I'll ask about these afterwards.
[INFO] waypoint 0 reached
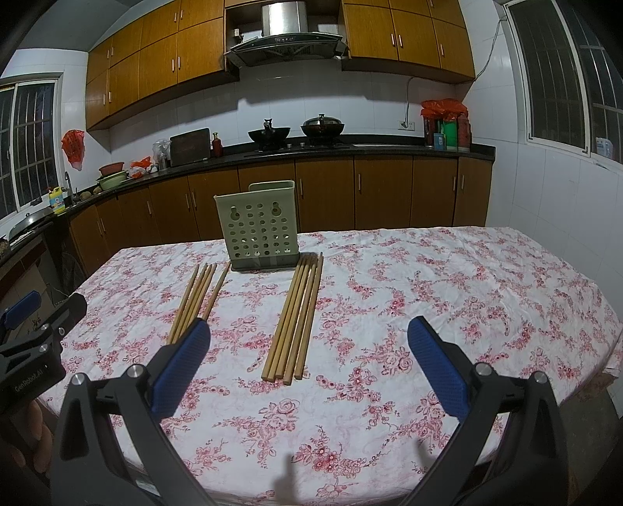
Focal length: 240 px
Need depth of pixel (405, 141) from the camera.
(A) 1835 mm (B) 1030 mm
A
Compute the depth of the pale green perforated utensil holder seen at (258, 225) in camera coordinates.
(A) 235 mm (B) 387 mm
B
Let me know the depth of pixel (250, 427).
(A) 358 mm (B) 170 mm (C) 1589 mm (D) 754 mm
B
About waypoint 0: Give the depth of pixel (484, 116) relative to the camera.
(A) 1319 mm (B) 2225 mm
A
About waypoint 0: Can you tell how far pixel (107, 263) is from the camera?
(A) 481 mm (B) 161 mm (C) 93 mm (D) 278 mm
A
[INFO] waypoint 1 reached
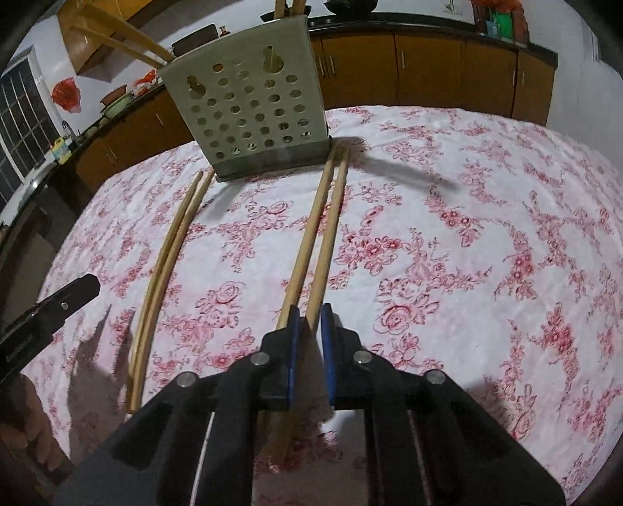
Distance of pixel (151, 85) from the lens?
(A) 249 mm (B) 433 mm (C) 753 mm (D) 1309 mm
D
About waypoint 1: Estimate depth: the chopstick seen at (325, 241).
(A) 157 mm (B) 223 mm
A
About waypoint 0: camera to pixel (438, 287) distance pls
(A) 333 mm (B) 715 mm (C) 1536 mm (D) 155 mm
A
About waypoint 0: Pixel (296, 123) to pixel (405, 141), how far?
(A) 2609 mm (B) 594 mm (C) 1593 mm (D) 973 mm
D
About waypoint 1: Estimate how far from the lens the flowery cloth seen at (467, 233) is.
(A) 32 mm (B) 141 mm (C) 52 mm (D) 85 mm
B
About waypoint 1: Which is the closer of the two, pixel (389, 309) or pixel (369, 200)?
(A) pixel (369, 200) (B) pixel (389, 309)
B
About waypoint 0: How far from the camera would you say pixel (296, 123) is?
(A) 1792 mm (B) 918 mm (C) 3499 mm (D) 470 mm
A
